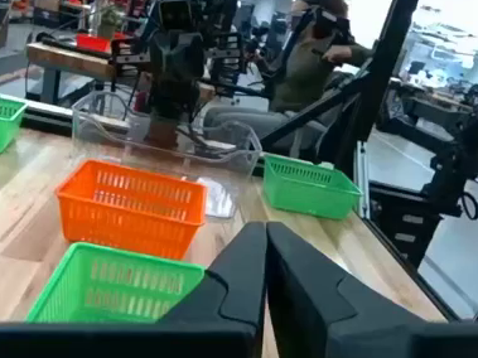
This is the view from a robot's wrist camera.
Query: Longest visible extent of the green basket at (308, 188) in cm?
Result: 15.9
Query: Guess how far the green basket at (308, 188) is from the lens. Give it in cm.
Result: 65.1
